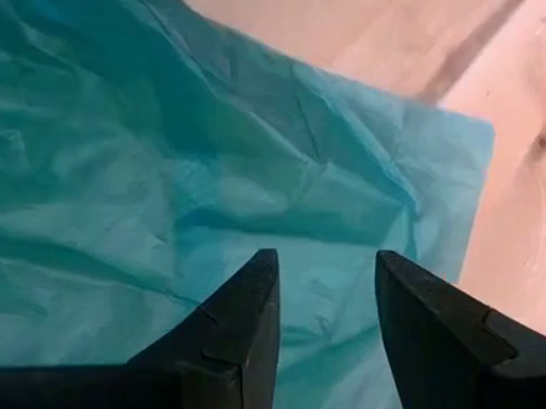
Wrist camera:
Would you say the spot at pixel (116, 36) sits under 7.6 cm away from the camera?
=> no
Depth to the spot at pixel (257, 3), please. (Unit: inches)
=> Looks like 6.6 in.
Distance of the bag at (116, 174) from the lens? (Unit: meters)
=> Somewhere near 0.138 m.
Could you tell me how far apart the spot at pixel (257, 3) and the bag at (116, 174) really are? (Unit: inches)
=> Looks like 3.3 in.
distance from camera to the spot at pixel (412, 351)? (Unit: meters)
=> Roughly 0.081 m.
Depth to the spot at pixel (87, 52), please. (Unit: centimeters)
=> 14.2 cm, roughly.
